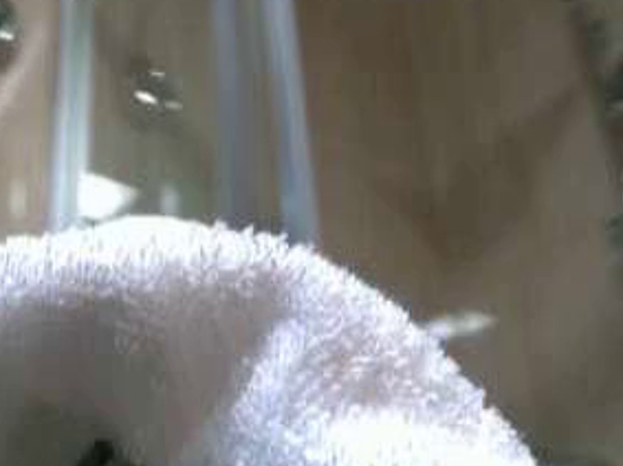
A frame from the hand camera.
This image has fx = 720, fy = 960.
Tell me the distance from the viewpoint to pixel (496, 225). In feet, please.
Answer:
4.6
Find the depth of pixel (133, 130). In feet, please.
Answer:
3.2
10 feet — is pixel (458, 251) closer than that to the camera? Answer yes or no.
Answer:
yes
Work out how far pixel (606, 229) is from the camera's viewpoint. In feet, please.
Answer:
4.1
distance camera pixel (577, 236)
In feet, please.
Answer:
4.3
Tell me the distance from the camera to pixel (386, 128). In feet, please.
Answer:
5.0
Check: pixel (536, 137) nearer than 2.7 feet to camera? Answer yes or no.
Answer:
no
